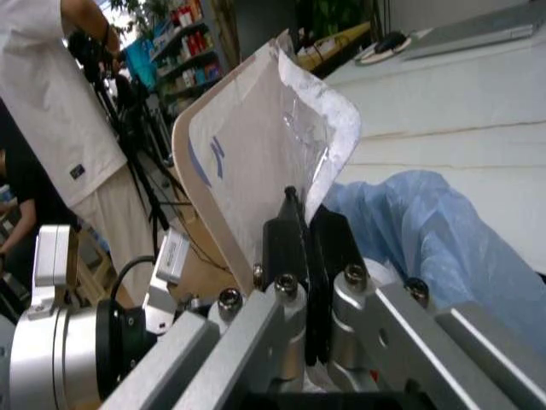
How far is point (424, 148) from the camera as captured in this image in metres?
0.46

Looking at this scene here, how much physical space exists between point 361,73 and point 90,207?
118.7cm

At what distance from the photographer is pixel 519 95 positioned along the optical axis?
1.476 feet

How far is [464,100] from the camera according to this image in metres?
0.51

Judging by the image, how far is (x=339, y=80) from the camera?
0.97m

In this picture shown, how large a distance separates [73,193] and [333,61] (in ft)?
4.91

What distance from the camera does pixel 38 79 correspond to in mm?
1000

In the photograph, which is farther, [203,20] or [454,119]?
[203,20]

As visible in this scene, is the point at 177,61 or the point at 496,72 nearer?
the point at 496,72

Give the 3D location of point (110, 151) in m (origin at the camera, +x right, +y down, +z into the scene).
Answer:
(-0.679, -0.179, 1.180)

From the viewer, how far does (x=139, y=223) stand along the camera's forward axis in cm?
136.6

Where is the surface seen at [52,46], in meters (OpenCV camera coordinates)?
(-0.793, -0.441, 1.005)

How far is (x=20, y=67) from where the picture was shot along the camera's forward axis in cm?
96.0

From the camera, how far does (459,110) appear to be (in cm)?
49.5

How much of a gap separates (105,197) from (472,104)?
1.33 meters

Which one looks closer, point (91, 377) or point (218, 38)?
point (91, 377)

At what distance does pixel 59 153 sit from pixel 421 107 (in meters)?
1.26
